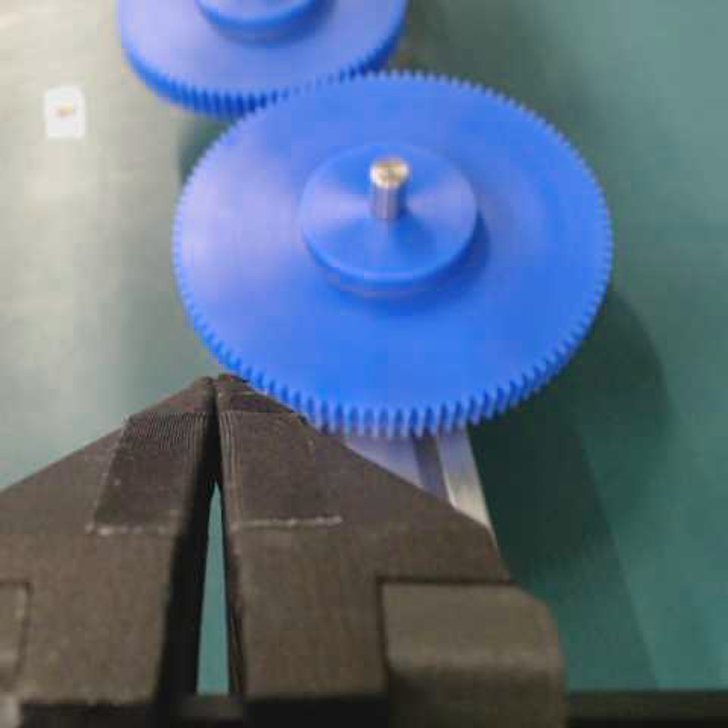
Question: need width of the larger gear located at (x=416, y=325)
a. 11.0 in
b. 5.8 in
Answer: b

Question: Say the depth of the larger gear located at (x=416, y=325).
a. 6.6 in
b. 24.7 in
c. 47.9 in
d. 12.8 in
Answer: d

